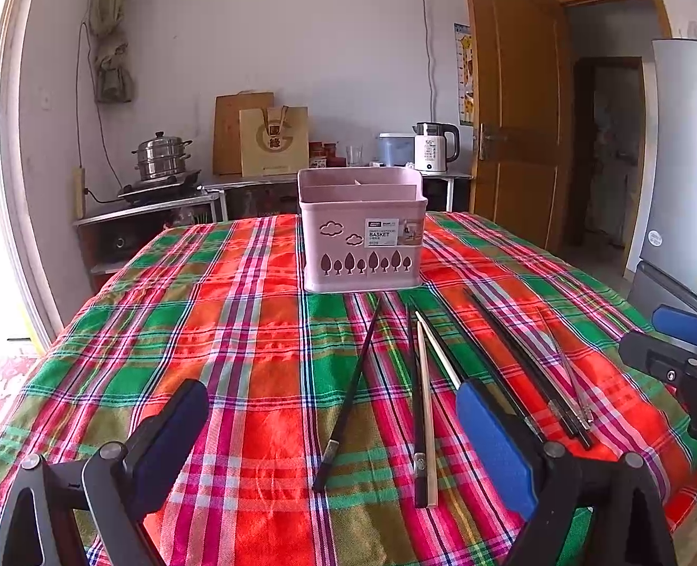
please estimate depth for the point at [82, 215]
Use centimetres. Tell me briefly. The point at [82, 215] is at a depth of 107.8 centimetres.
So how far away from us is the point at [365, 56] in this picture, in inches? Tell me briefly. In this image, the depth of the point at [365, 56] is roughly 57.3 inches.
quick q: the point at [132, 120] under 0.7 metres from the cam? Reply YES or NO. NO
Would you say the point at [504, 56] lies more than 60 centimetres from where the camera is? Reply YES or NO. YES
